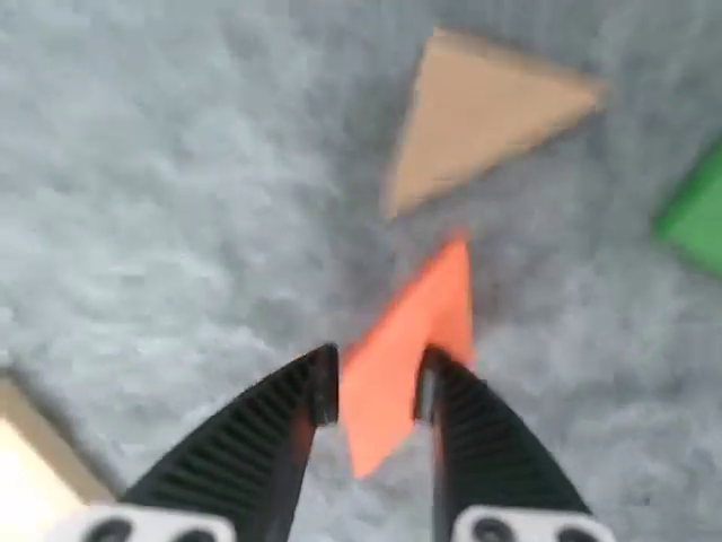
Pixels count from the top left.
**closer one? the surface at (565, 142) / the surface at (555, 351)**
Looks like the surface at (565, 142).

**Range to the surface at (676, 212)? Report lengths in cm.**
Roughly 10.8 centimetres from the viewpoint.

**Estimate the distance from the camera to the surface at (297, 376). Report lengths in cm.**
I'd estimate 11.2 centimetres.

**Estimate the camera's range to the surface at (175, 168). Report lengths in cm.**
It's roughly 11.2 centimetres from the lens.

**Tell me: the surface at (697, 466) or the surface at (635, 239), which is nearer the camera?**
It looks like the surface at (635, 239) is nearer.

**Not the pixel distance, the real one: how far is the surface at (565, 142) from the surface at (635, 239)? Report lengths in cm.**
About 2.9 centimetres, straight-line.

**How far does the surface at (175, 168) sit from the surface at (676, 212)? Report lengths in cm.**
roughly 10.8 centimetres

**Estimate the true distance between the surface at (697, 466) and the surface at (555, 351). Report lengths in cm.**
6.2 centimetres

